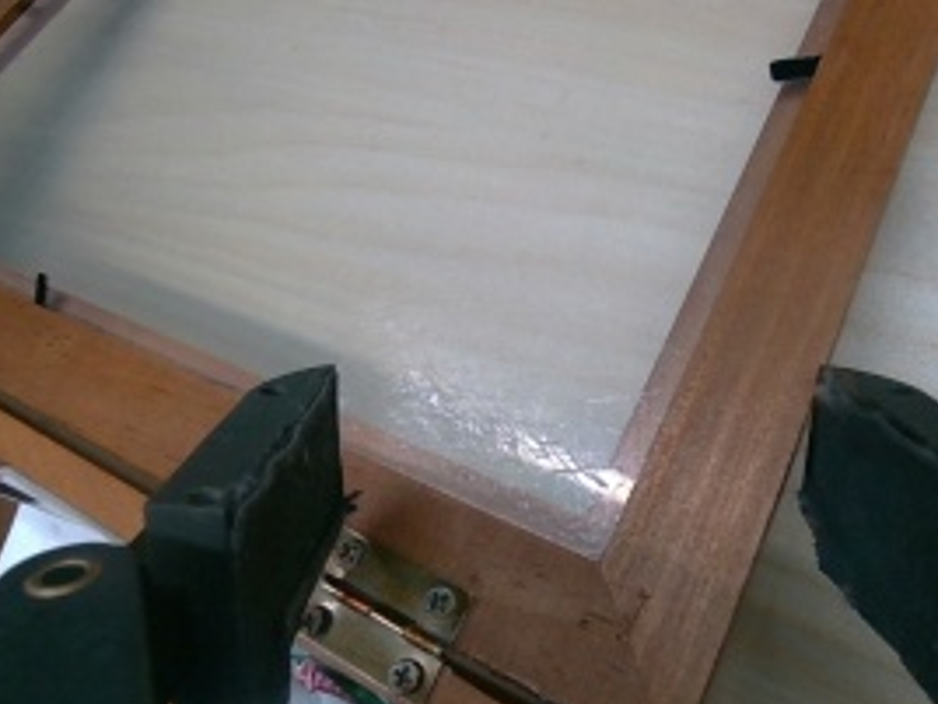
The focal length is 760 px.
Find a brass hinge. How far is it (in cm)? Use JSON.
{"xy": [386, 614], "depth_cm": 10.0}
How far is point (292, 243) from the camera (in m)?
0.196
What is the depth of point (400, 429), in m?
0.168
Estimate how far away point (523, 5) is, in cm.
19.6
